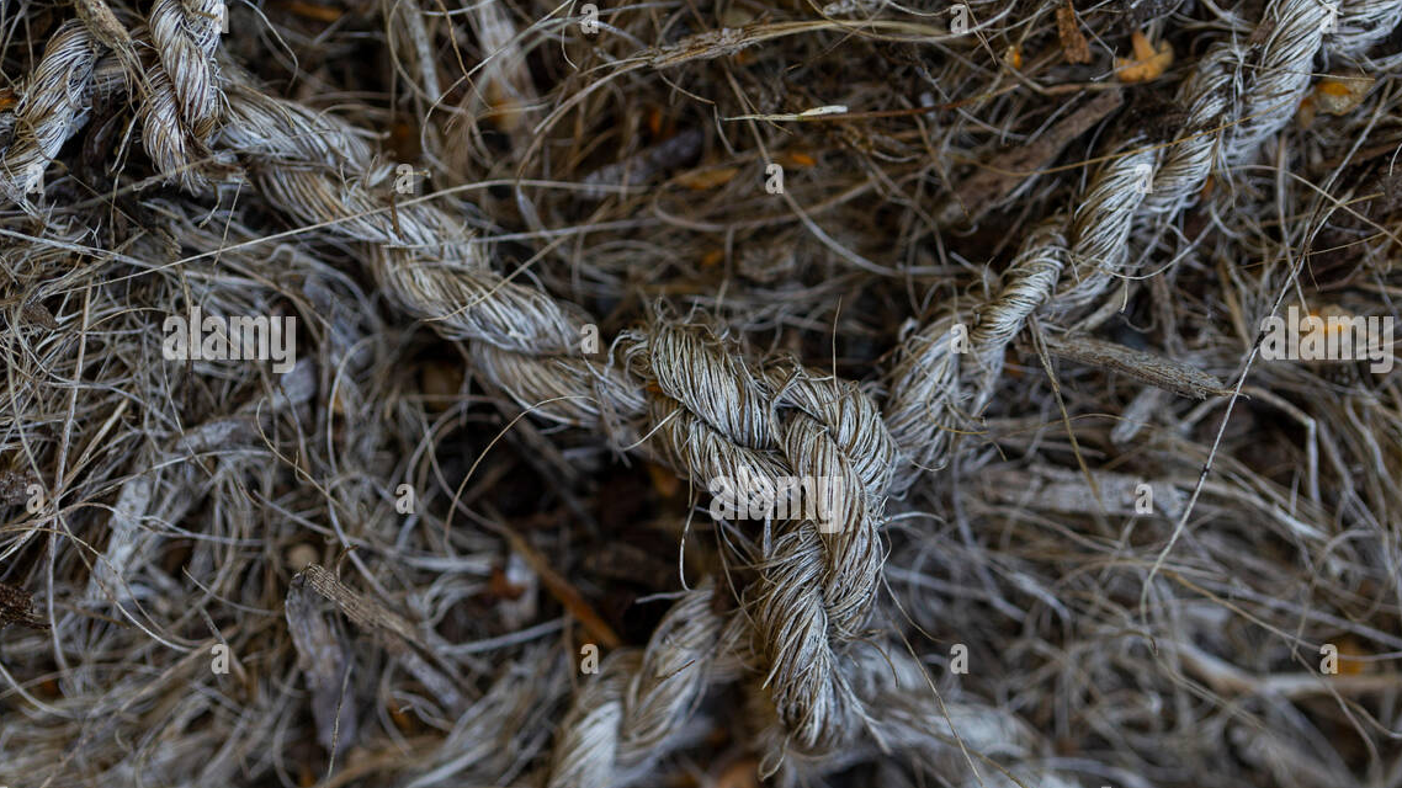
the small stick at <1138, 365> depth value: 10 centimeters
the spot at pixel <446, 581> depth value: 11 centimeters
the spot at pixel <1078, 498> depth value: 11 centimeters
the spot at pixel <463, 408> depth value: 11 centimeters
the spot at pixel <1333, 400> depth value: 11 centimeters
